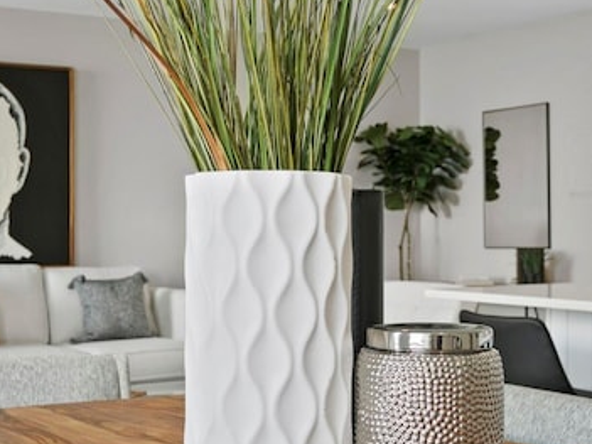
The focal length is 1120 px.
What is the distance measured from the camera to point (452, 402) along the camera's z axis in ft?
3.22

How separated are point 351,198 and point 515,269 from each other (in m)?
6.46

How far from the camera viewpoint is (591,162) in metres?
6.87

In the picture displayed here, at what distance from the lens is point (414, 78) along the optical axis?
26.8 ft

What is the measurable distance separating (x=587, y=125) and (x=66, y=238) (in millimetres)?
3259

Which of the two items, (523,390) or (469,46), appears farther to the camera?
(469,46)

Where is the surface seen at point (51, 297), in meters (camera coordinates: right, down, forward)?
(-1.40, 0.43, 6.41)

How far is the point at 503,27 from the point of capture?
24.2 feet

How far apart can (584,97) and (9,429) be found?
5861 millimetres

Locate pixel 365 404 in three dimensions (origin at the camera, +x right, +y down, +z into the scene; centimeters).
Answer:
(6, 17, 103)

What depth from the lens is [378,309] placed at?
114 centimetres

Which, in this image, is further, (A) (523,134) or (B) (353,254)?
(A) (523,134)

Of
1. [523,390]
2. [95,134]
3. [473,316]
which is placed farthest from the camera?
[95,134]

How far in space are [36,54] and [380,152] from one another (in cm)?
246

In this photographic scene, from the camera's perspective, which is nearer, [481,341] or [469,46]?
[481,341]

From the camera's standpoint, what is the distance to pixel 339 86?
107 cm

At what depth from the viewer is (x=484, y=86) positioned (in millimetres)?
7628

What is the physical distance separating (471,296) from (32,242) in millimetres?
4051

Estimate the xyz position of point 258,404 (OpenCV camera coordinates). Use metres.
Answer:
(-0.03, 0.16, 1.01)

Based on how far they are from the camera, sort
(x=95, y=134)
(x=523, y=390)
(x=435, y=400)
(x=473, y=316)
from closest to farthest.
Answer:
1. (x=435, y=400)
2. (x=523, y=390)
3. (x=473, y=316)
4. (x=95, y=134)

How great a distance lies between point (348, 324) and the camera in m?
1.05

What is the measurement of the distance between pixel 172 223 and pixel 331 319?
6.19m

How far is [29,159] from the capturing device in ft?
21.9
